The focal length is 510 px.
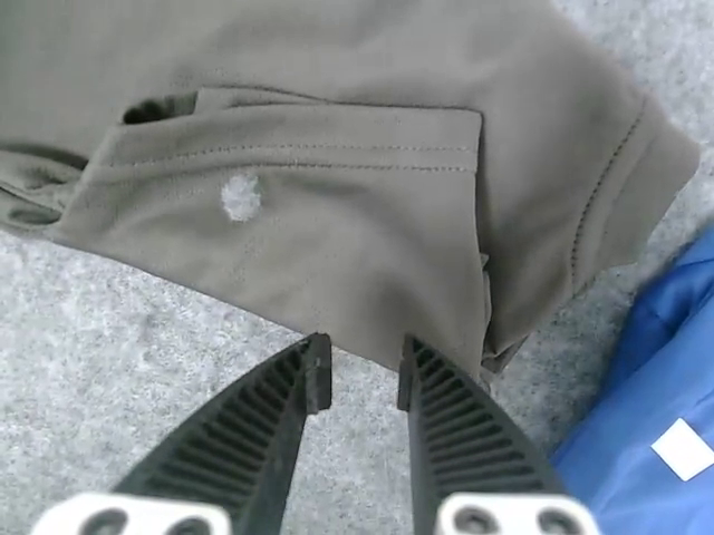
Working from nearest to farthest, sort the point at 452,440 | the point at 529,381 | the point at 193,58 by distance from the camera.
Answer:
the point at 452,440 < the point at 193,58 < the point at 529,381

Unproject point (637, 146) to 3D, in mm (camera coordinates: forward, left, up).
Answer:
(158, -89, 36)

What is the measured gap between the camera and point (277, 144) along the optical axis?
16.1 centimetres

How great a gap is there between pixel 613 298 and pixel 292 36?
5.88 inches

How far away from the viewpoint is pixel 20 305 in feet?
0.547

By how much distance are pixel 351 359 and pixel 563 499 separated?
11.4 centimetres

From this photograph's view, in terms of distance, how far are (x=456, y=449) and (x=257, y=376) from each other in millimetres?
45

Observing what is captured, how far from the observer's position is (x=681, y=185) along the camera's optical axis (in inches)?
6.38

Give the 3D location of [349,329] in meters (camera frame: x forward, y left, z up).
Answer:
(0.167, 0.001, -0.022)

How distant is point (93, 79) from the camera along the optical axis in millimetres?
159

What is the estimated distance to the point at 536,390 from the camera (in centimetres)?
19.8

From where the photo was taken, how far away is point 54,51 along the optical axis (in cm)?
15.6

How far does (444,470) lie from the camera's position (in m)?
0.087

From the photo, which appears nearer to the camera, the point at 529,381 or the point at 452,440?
the point at 452,440

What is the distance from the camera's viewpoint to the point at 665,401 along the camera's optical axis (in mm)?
165

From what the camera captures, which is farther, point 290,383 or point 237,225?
point 237,225

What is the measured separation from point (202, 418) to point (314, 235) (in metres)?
0.083
